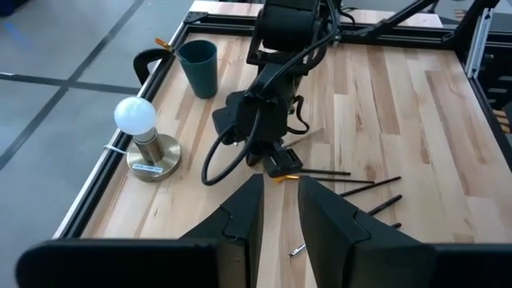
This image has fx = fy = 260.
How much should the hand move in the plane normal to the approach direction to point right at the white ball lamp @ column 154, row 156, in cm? Left by 19.5 centimetres, down by 11.7 centimetres.
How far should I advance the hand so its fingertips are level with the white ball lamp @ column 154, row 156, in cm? 32.7 centimetres.
